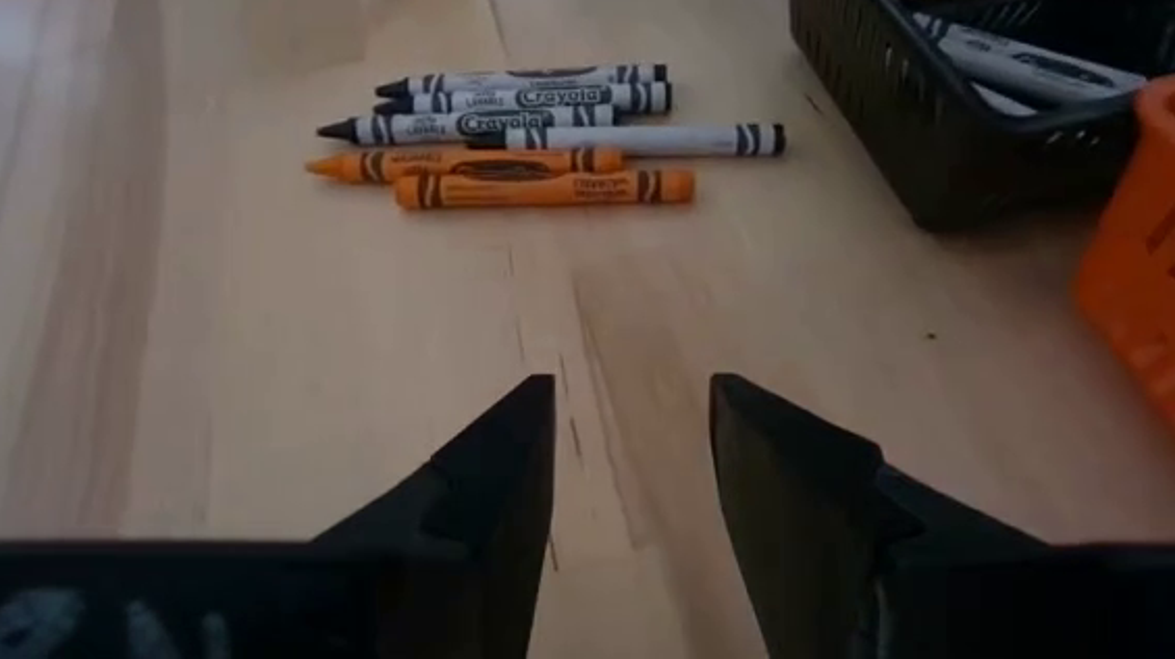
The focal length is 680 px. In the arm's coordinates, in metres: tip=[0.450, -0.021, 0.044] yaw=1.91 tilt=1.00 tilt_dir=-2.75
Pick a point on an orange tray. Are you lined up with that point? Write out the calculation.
Orange tray: pixel (1159, 283)
Going straight down, the gripper lands at: (651, 503)
Error right in the picture ≈ 0.103 m
Error up in the picture ≈ 0.030 m
Picture right, in the arm's axes = (cos(yaw), sin(yaw)) = (cos(1.91), sin(1.91)) = (-0.333, 0.943)
Picture up, in the arm's axes = (-sin(yaw), cos(yaw)) = (-0.943, -0.333)
Move = error right · picture right + error up · picture up = 0.103 · (-0.333, 0.943) + 0.030 · (-0.943, -0.333) = (-0.063, 0.087) m
New position = tip + move = (0.450, -0.021) + (-0.063, 0.087) = (0.387, 0.066) m
Length of the move = √((-0.063)² + 0.087²) = 0.107 m
Lined up (within 0.02 m)? 0.107 ≥ 0.02, so no
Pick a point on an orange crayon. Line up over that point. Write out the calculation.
Orange crayon: pixel (633, 188)
Going straight down, the gripper lands at: (651, 503)
Error right in the picture ≈ 0.000 m
Error up in the picture ≈ 0.082 m
Picture right, in the arm's axes = (cos(yaw), sin(yaw)) = (cos(1.91), sin(1.91)) = (-0.333, 0.943)
Picture up, in the arm's axes = (-sin(yaw), cos(yaw)) = (-0.943, -0.333)
Move = error right · picture right + error up · picture up = 0.000 · (-0.333, 0.943) + 0.082 · (-0.943, -0.333) = (-0.077, -0.027) m
New position = tip + move = (0.450, -0.021) + (-0.077, -0.027) = (0.373, -0.048) m
Length of the move = √((-0.077)² + (-0.027)²) = 0.082 m
Lined up already (within 0.02 m)? 0.082 ≥ 0.02, so no
